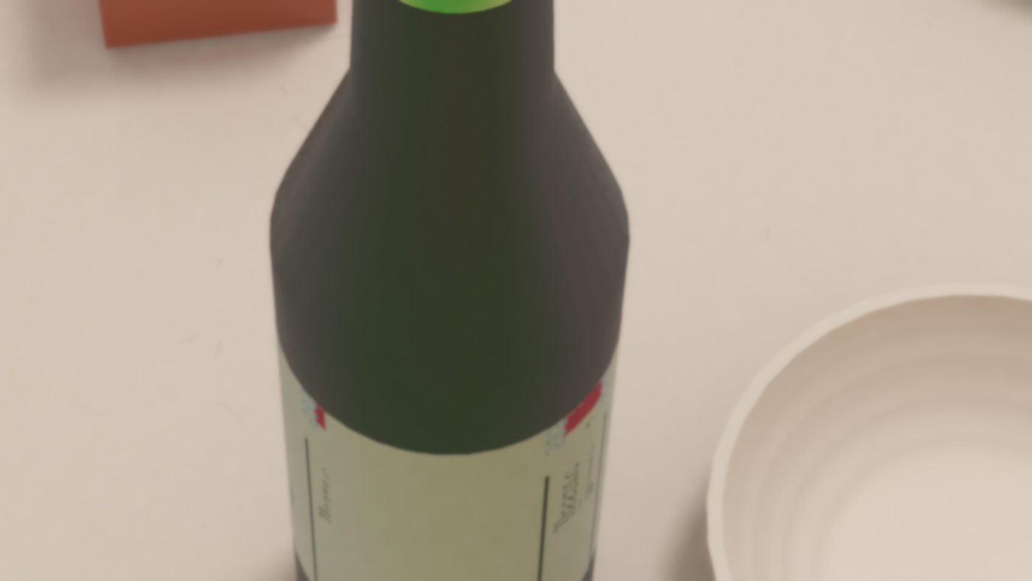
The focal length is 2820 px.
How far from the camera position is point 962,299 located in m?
0.59

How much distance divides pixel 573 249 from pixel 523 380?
0.078 ft

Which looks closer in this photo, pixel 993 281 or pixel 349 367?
pixel 349 367

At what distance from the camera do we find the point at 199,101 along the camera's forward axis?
0.65 m

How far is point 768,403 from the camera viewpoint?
0.58 meters

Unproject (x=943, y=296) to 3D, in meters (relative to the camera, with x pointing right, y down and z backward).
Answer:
(0.090, 0.001, -0.593)

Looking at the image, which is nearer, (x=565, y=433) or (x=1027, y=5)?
(x=565, y=433)

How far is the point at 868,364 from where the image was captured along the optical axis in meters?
0.60

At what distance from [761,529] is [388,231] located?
6.66 inches

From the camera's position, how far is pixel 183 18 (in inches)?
25.68

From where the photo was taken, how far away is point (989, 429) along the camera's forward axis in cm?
60.2

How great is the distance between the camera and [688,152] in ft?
2.12

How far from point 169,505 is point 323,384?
0.14 metres

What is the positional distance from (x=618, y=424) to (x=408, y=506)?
0.420 feet

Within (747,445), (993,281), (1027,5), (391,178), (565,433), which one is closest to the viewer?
(391,178)

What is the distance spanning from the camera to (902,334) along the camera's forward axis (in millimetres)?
596

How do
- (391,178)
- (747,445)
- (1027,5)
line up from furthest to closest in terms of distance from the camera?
(1027,5) → (747,445) → (391,178)

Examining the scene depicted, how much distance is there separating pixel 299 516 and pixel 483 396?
0.08 meters

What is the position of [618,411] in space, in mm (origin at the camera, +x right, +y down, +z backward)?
(22, 26, -609)

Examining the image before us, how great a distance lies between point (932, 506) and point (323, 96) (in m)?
0.17

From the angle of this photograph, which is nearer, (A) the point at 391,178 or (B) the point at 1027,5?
(A) the point at 391,178

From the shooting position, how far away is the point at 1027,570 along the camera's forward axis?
586 mm

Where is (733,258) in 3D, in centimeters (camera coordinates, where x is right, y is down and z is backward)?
(4.9, -0.7, -63.2)
